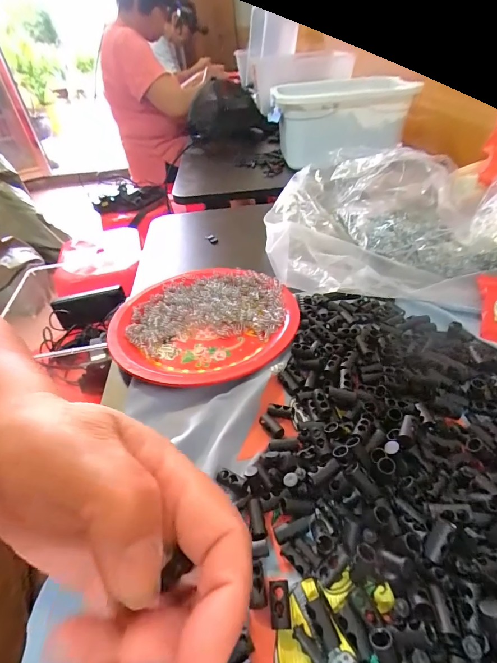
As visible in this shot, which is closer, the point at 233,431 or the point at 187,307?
the point at 233,431

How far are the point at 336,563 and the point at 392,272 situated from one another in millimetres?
271

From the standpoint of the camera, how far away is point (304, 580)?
0.543 feet

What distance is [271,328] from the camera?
11.64 inches

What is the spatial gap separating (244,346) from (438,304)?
179 millimetres

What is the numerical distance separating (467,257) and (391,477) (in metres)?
0.27

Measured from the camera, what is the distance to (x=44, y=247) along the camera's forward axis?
2.01 m

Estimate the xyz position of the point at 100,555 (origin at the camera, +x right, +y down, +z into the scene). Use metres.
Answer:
(-0.045, 0.068, 0.103)

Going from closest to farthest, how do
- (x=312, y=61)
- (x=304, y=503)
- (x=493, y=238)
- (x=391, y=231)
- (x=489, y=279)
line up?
(x=304, y=503), (x=489, y=279), (x=493, y=238), (x=391, y=231), (x=312, y=61)

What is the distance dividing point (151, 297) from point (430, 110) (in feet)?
2.12

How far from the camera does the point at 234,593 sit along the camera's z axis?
103mm

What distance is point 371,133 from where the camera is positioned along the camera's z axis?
60.1 centimetres

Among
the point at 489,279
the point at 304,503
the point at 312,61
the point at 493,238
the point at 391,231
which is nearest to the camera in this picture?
the point at 304,503

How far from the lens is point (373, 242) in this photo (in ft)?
1.27

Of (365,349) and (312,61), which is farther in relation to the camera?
(312,61)

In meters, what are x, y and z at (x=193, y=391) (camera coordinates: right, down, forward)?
(-0.040, 0.044, 0.249)

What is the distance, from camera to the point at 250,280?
0.35 m

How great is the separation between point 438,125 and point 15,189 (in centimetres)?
236.3

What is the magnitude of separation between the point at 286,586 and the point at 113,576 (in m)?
0.09

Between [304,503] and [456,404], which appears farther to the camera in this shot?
[456,404]

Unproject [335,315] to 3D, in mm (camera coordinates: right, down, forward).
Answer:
(77, -14, 303)

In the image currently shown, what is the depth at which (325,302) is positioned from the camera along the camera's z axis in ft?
1.06

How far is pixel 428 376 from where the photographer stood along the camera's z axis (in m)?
0.23
